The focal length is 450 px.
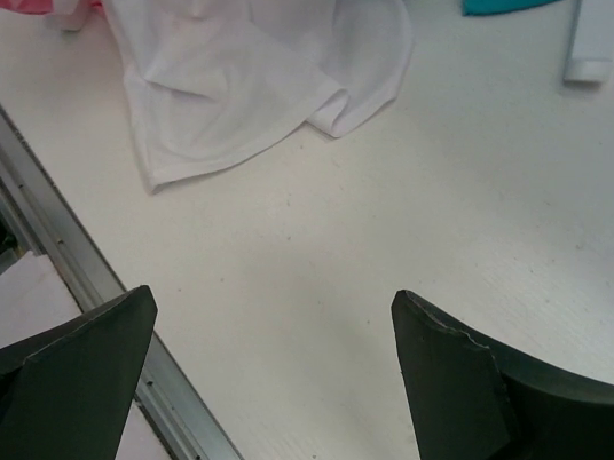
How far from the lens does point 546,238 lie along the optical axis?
34.0 cm

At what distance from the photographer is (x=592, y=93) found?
0.382 metres

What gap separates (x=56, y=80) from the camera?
0.510 meters

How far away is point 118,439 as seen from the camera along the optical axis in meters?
0.121

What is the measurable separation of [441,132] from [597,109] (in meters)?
0.123

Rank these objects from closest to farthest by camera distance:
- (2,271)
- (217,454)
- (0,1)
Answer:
(217,454) → (2,271) → (0,1)

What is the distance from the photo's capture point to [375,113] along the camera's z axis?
41.4 cm

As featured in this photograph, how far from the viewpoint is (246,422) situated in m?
0.320

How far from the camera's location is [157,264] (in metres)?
0.389

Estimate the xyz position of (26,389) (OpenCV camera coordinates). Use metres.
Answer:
(-0.050, 0.029, 0.077)

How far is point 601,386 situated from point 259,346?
286 millimetres

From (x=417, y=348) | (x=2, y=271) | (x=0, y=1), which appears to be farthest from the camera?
(x=0, y=1)

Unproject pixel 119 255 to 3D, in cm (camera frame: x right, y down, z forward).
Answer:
(-17.0, 2.3, 39.9)

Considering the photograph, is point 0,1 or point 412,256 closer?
point 412,256

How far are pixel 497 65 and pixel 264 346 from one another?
0.318 meters

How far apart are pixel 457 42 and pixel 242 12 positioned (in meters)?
0.210

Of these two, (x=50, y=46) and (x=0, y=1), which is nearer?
(x=0, y=1)

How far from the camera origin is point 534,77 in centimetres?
39.8

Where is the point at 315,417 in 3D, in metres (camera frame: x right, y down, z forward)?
(0.006, 0.134, 0.315)

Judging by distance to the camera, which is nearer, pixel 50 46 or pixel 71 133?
pixel 71 133

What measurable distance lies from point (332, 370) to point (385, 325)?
51 mm

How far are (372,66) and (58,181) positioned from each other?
0.331m

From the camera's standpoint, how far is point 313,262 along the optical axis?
0.364 metres
